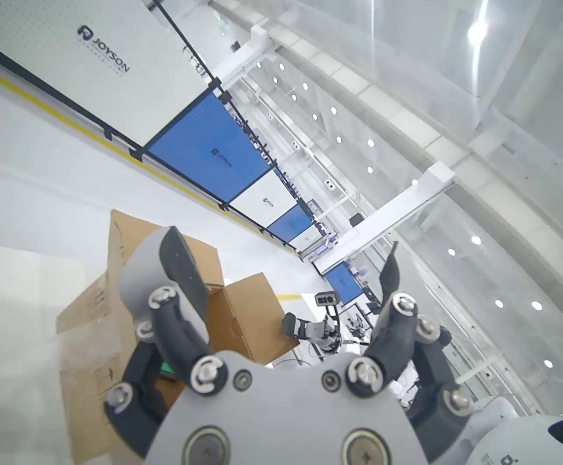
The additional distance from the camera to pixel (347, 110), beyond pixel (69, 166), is 589 cm.
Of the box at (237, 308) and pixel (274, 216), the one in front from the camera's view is the box at (237, 308).
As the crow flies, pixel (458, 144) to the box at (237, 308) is 764 cm.
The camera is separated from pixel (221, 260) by 239 cm.
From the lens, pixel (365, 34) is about 552 cm away.
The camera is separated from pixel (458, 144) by 568 cm.
